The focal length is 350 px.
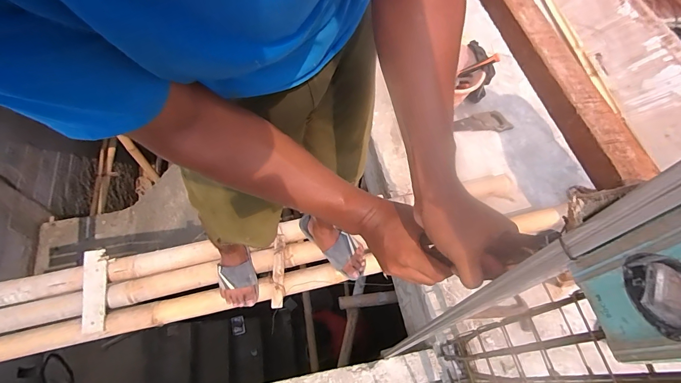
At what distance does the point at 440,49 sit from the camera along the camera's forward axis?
35.3 cm

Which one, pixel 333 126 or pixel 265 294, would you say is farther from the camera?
pixel 265 294

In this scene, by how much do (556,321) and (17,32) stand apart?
5.071 feet

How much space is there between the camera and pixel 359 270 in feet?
4.044

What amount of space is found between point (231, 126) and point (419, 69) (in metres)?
0.207

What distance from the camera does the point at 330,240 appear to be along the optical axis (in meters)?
1.199

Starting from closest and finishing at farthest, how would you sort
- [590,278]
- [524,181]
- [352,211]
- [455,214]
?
[590,278]
[455,214]
[352,211]
[524,181]

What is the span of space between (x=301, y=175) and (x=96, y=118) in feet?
0.697

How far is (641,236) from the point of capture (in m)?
0.175

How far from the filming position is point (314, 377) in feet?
4.110

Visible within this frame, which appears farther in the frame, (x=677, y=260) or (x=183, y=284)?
(x=183, y=284)

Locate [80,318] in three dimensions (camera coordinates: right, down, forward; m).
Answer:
(-0.857, 0.418, 1.165)

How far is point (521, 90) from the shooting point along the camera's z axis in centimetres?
179.3

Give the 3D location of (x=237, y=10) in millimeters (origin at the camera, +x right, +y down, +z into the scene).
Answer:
(-79, -140, 274)

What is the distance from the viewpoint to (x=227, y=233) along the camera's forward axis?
0.803 m

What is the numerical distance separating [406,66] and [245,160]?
199mm

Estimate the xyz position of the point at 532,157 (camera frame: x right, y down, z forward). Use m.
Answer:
(0.895, -0.156, 1.649)

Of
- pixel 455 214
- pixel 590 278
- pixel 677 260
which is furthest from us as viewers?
pixel 455 214

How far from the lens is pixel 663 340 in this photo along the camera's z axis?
17.5 centimetres

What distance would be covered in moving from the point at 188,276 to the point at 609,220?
1.273 meters

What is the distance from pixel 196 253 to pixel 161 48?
1.127 metres

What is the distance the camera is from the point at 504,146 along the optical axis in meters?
1.665
